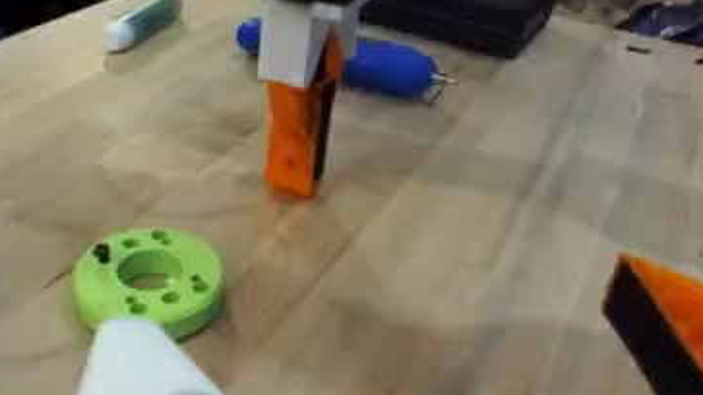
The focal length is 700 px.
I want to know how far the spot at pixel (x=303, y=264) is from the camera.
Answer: About 18.1 in from the camera.
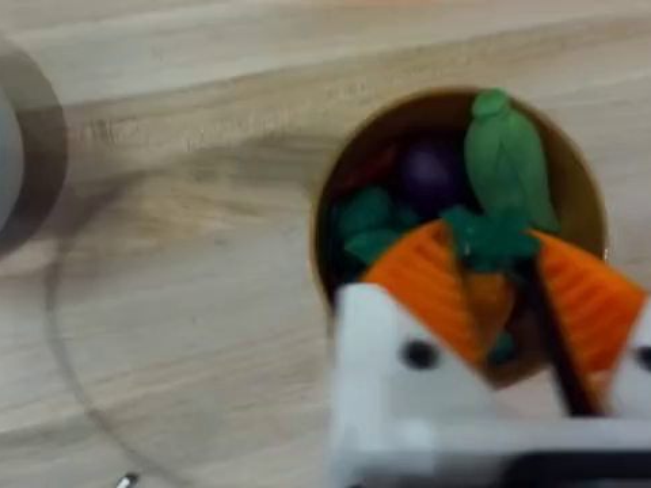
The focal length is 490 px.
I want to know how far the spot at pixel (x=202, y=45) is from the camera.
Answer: About 13.1 in from the camera.
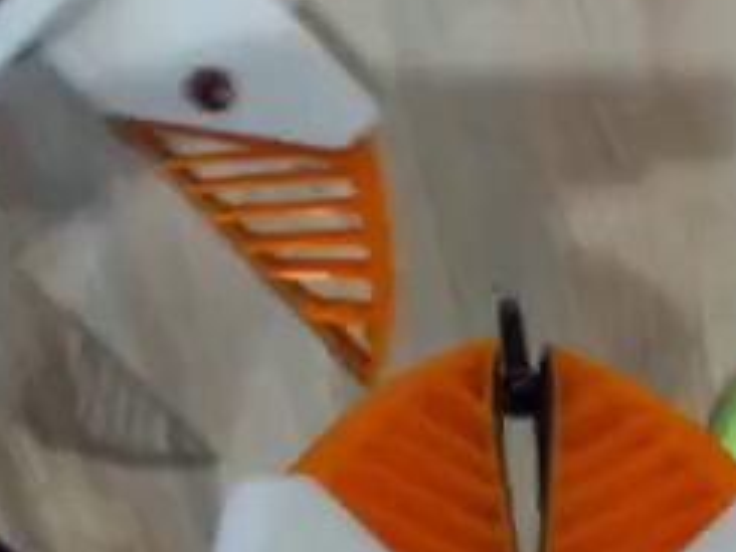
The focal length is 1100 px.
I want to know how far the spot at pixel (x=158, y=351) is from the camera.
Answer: About 16.5 in from the camera.
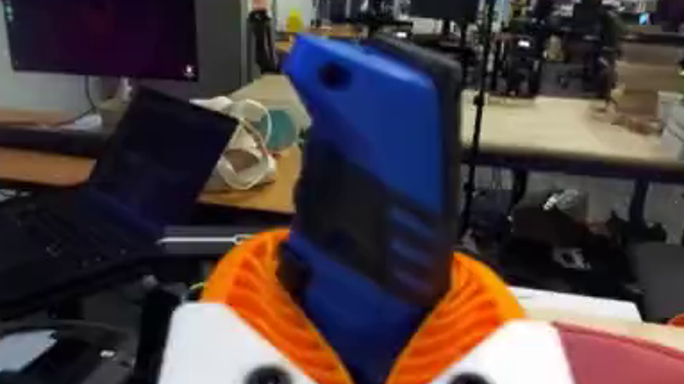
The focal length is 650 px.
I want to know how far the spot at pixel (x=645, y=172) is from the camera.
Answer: About 78.3 in from the camera.
